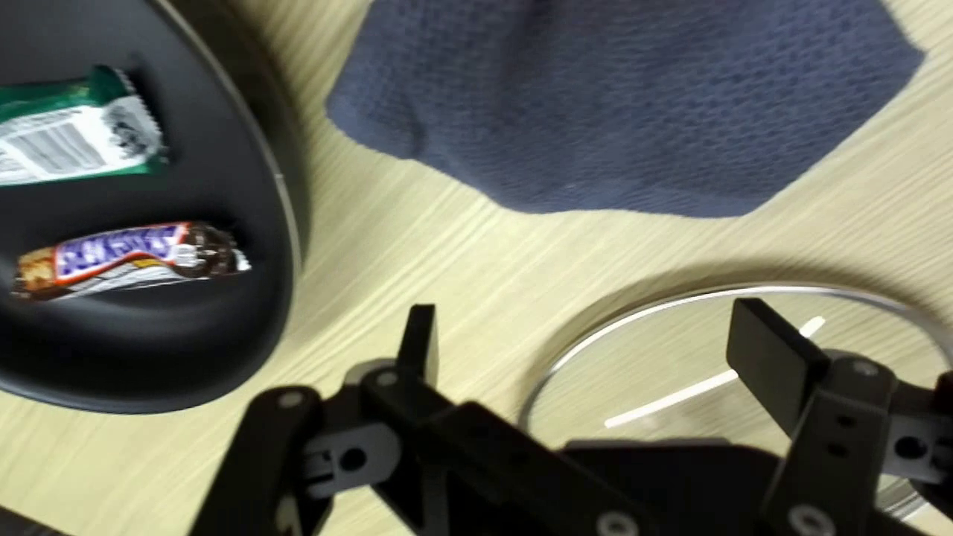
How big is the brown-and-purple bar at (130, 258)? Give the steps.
Real size: about 12.9 cm
Edges: (15, 274), (237, 244)
Size in pixels = sqrt((237 - 15)^2 + (274 - 244)^2) = 224 px
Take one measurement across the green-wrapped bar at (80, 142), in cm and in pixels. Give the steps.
Real size: about 4.6 cm
Edges: (74, 81), (84, 178)
Size in pixels = sqrt((84 - 74)^2 + (178 - 81)^2) = 98 px
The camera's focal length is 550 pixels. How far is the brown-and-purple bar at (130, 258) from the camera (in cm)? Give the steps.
Depth = focal length * real size / size in pixels = 550 * 12.9 / 224 = 31.7 cm
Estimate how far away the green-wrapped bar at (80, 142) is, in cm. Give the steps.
Depth = focal length * real size / size in pixels = 550 * 4.6 / 98 = 25.8 cm
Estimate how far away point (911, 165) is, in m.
0.25
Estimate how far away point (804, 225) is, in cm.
27.0
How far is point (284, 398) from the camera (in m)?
0.11
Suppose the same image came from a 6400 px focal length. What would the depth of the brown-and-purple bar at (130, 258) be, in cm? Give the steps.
Depth = focal length * real size / size in pixels = 6400 * 12.9 / 224 = 368.6 cm
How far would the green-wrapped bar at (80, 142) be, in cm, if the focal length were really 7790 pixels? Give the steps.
Depth = focal length * real size / size in pixels = 7790 * 4.6 / 98 = 365.7 cm
